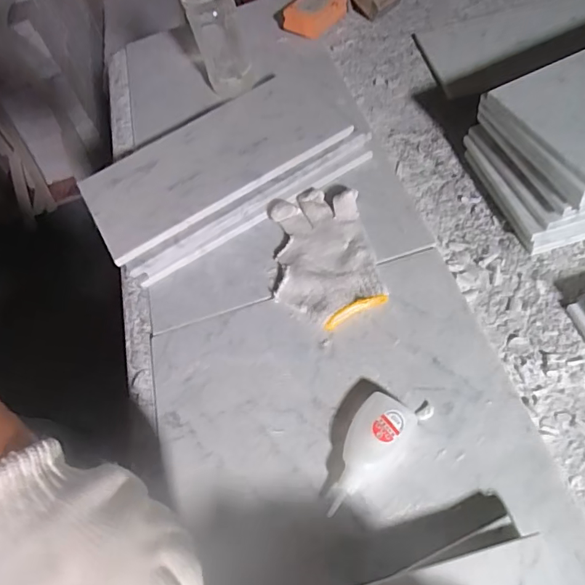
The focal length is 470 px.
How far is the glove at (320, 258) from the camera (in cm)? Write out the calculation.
Opposite edges: (324, 192), (324, 328)
True size ≈ 14.1 cm
Size in pixels = 328 − 192 = 136 px
Distance from the camera = focal length × true size ÷ size in pixels = 470 × 14.1 ÷ 136 = 48.7 cm
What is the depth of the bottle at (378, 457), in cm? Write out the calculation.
Opposite edges: (402, 404), (327, 516)
True size ≈ 10.7 cm
Size in pixels = √((402 − 327)² + (516 − 404)²) = 135 px
Distance from the camera = focal length × true size ÷ size in pixels = 470 × 10.7 ÷ 135 = 37.3 cm
